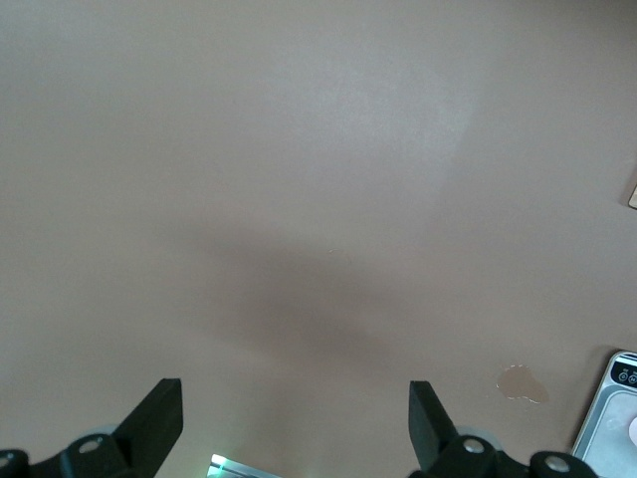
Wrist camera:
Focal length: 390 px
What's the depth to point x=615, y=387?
The depth is 0.561 m.
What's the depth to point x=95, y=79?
The depth is 0.544 m.
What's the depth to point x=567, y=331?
The depth is 0.573 m.
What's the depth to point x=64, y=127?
The depth is 0.561 m.
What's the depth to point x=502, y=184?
The depth is 0.538 m.
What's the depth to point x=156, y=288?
The depth is 0.601 m.
